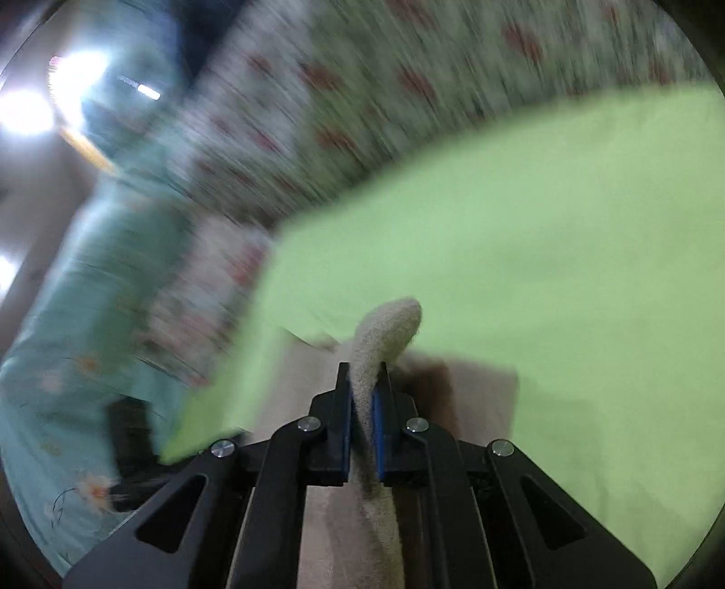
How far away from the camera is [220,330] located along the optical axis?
1.773 ft

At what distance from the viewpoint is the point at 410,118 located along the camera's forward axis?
0.301 meters

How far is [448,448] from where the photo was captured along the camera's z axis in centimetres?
6.4

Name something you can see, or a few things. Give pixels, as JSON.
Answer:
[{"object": "teal floral cover", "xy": [67, 340]}, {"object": "beige garment", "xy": [385, 331]}]

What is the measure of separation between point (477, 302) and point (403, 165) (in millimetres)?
251

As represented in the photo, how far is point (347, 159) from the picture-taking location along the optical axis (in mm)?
380

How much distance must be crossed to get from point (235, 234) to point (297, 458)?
600 mm

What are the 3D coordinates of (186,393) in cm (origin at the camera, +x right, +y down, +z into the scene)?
(-43.3, 23.8, 56.5)

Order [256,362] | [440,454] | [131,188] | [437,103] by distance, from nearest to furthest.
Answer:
[440,454] → [437,103] → [256,362] → [131,188]

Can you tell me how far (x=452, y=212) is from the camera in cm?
27.6

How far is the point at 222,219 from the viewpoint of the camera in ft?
1.927

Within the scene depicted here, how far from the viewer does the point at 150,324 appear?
0.513 meters

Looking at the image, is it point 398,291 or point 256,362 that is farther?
point 256,362

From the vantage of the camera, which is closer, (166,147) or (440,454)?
(440,454)

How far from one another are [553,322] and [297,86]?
384 millimetres

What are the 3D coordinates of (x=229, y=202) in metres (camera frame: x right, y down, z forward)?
(-0.297, -0.216, 0.562)

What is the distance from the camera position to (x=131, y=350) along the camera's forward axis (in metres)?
0.473

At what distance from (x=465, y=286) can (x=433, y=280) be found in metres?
0.036
